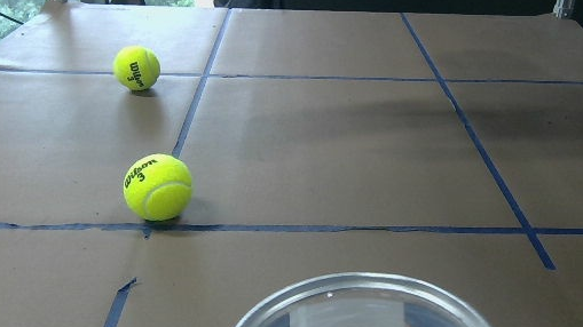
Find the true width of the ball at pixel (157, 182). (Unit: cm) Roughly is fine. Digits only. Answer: 6
